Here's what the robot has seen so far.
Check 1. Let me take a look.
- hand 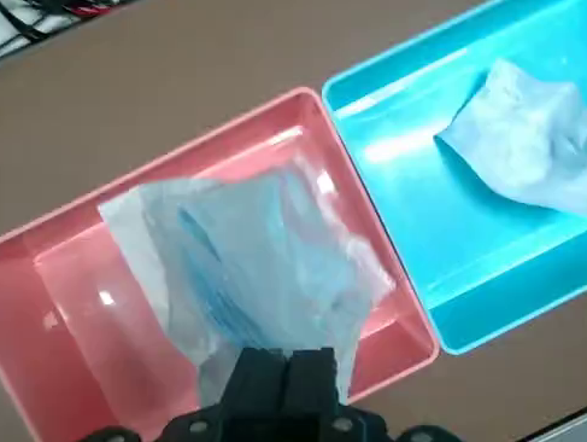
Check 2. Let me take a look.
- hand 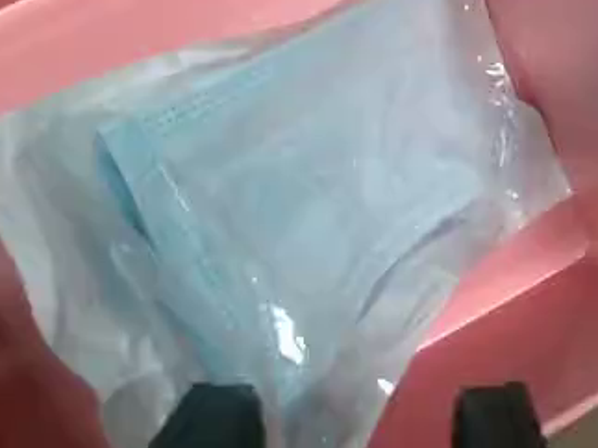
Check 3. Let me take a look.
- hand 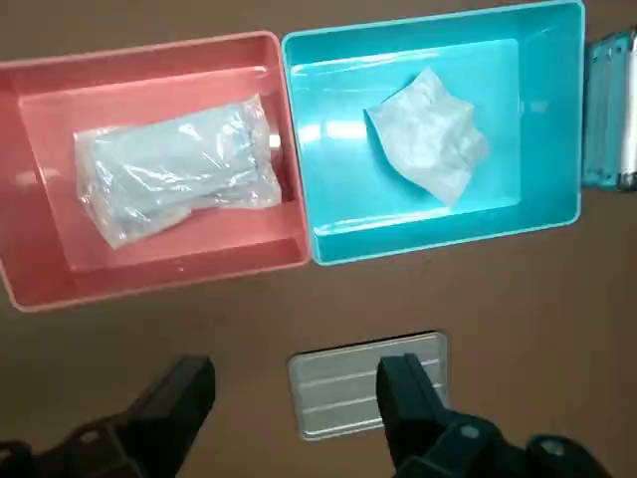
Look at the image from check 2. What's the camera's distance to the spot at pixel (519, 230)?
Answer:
Roughly 33.4 cm.
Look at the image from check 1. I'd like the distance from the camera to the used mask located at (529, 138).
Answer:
Roughly 44.5 cm.
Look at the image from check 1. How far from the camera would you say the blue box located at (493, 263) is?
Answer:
Roughly 46.0 cm.
